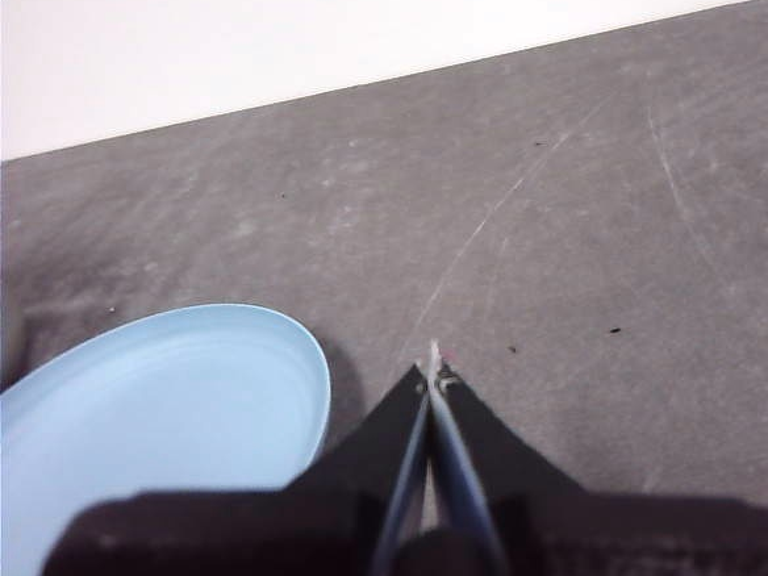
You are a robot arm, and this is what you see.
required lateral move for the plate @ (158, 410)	left
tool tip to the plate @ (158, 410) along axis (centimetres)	15.0
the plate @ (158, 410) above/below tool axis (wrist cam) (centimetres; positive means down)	11.5
